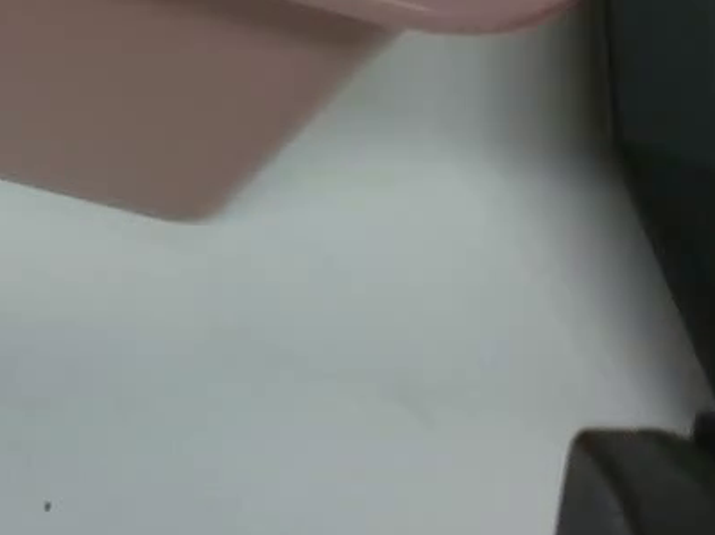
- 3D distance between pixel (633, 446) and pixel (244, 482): 6.3 inches
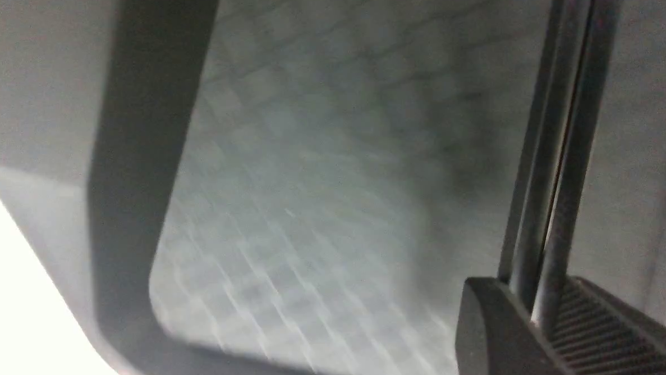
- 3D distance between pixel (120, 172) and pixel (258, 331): 2.7 inches
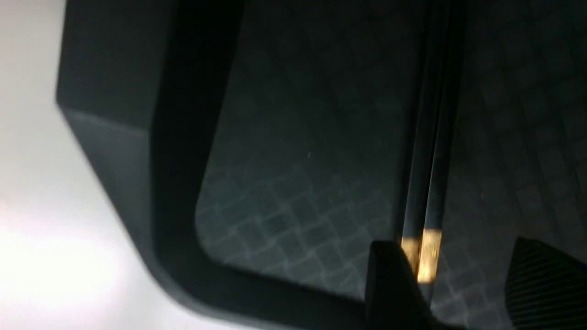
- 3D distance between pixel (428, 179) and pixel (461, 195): 0.5 inches
